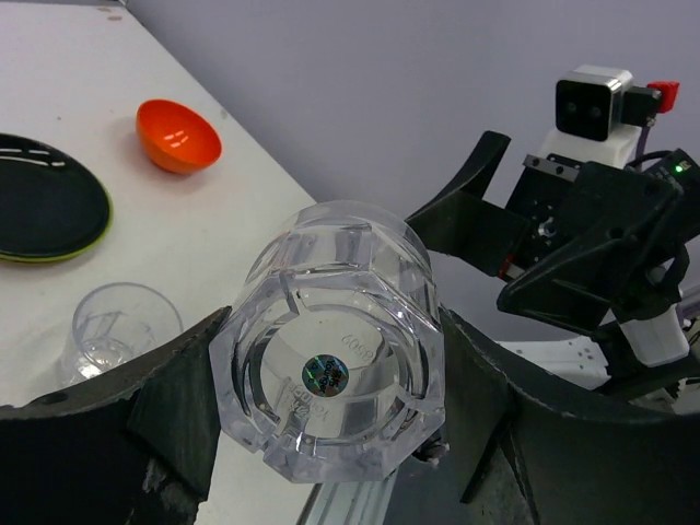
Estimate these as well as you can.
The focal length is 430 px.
At what distance from the camera does the sixth cup @ x=327, y=356 appear? [inches] Tell me briefly. -> About 4.7 inches from the camera.
Work out how far point x=203, y=314 is from the camera's viewpoint. [inches] Tell me briefly. -> Somewhere near 19.4 inches.
quick q: point x=436, y=152 farther from cam than point x=148, y=494? -> Yes
Tell me the distance from the camera to point x=121, y=410. [inches] Tell me briefly. -> It's 2.7 inches away.
please estimate depth for point x=558, y=508
[inches] Tell me briefly. -> Depth: 2.5 inches.
